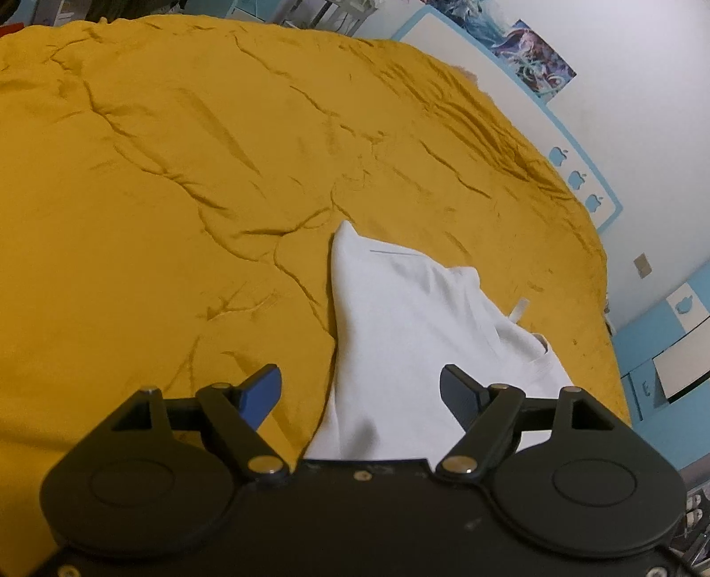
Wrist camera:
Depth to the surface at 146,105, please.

0.17 m.

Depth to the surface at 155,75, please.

0.19 m.

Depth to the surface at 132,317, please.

0.12 m.

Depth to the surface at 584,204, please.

1.34 m.

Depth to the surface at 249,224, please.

0.18 m.

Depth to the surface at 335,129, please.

0.35 m.

